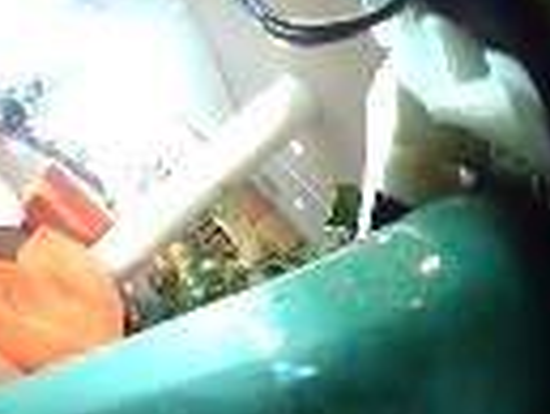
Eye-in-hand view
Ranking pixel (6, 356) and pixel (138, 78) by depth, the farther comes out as pixel (138, 78).
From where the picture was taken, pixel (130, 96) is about 5.54 m away.
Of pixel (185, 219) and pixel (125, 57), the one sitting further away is pixel (125, 57).
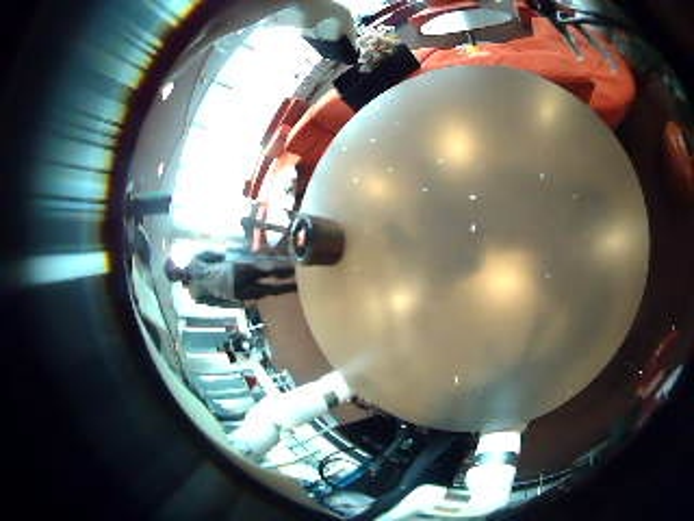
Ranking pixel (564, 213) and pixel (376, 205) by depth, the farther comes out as pixel (376, 205).
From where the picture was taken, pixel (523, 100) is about 0.22 m away.
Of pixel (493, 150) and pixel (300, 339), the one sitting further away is pixel (300, 339).
